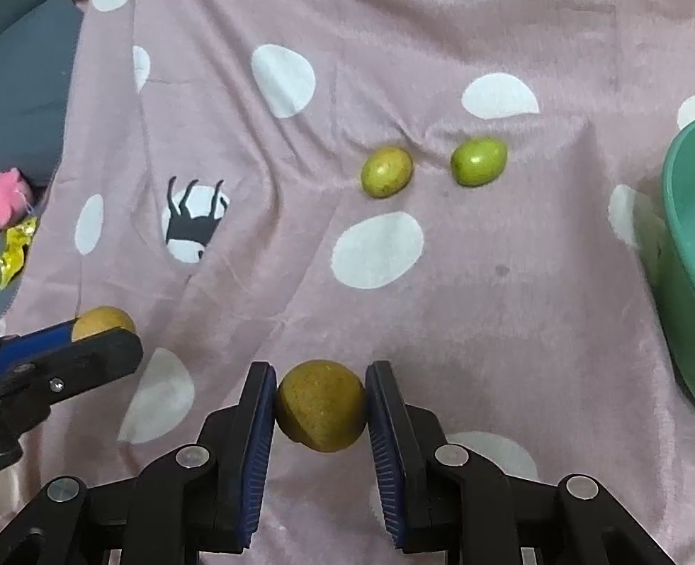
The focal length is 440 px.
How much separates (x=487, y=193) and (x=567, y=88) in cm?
13.8

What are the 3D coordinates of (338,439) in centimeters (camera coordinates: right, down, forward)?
(-0.2, 4.1, 10.8)

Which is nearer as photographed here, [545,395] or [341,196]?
[545,395]

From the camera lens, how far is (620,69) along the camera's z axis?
29.8 cm

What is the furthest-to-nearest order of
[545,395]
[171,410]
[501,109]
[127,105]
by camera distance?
[127,105] → [501,109] → [171,410] → [545,395]

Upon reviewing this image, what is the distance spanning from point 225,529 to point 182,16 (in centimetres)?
45.9

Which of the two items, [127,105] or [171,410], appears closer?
[171,410]

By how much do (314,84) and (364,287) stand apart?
0.19 metres

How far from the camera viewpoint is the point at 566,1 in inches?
10.94

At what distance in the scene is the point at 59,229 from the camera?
17.53 inches

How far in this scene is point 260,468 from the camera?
8.8 cm

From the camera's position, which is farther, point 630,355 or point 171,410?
point 171,410

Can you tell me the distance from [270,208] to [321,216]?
1.70 inches

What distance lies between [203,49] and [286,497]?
39.2 cm

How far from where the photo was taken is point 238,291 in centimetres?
31.4

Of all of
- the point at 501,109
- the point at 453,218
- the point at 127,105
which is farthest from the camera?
the point at 127,105

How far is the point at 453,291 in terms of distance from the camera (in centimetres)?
26.3

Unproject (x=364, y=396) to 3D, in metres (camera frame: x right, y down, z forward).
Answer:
(0.005, 0.031, 0.115)

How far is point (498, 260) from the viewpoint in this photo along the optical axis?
0.27 metres

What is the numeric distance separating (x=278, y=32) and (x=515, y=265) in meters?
0.29

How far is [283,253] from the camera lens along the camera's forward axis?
0.34 meters

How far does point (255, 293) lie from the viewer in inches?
12.38

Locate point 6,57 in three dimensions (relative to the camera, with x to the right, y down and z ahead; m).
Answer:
(-0.663, -0.434, 0.571)
